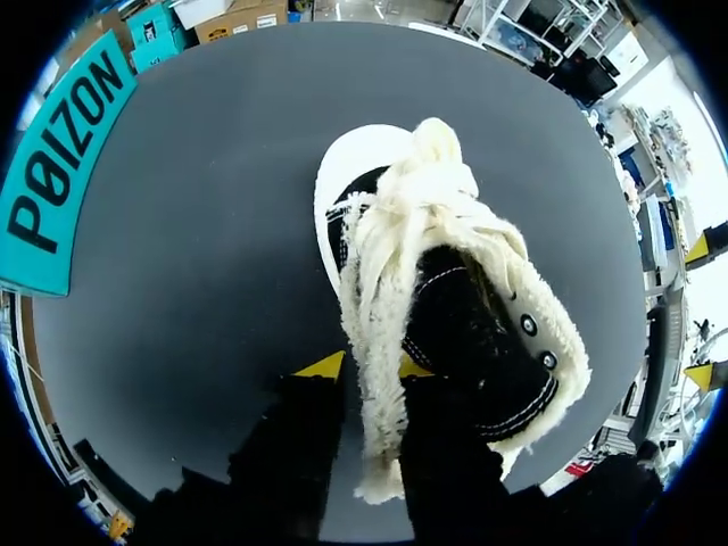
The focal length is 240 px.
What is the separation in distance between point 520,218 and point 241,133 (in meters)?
0.260

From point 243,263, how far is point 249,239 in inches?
0.66

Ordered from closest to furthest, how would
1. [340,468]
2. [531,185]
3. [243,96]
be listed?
[340,468] → [243,96] → [531,185]

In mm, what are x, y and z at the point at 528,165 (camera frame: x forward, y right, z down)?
(206, 180, -114)

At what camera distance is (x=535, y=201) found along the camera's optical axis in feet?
0.640

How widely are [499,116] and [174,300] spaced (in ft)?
1.233

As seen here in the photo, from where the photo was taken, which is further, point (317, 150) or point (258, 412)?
point (317, 150)

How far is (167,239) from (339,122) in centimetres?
17.0

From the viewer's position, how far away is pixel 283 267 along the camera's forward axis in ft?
0.487

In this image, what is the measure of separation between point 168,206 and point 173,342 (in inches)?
4.25

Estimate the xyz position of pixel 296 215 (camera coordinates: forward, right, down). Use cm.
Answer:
(15.6, -4.8, -3.6)

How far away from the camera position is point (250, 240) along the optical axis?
148 mm

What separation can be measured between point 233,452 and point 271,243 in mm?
157

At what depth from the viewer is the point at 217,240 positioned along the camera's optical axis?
0.145 m

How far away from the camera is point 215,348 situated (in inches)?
5.16

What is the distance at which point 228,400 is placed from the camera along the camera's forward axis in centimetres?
12.5

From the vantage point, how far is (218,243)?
14.5 cm

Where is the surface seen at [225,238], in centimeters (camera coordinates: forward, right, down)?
(14.6, -9.8, -2.1)

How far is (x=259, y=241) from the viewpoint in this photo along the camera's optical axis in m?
0.149

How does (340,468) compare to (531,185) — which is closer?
(340,468)

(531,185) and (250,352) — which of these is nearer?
(250,352)

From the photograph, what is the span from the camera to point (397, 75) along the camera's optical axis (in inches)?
8.01

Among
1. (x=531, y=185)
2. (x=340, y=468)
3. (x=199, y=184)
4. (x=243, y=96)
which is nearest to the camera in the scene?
(x=340, y=468)
